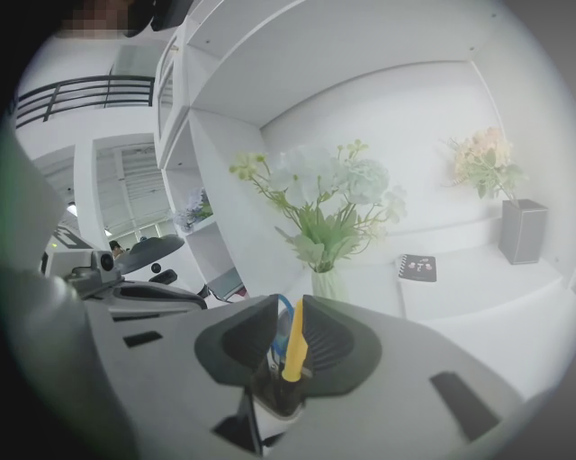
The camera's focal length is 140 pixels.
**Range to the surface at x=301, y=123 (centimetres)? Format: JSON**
{"result_cm": 33.3}

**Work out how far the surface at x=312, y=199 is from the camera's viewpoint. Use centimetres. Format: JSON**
{"result_cm": 10.9}

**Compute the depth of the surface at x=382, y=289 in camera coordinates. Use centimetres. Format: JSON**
{"result_cm": 25.0}

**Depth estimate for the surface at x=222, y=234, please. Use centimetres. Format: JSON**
{"result_cm": 25.4}

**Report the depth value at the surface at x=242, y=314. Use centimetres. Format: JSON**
{"result_cm": 7.0}

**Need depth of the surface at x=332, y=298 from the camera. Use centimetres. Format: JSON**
{"result_cm": 17.7}

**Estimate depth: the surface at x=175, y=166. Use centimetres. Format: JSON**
{"result_cm": 35.6}

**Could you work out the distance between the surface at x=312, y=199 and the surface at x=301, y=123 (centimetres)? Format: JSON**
{"result_cm": 35.9}

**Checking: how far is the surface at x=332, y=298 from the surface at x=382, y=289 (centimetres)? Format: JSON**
{"result_cm": 16.3}

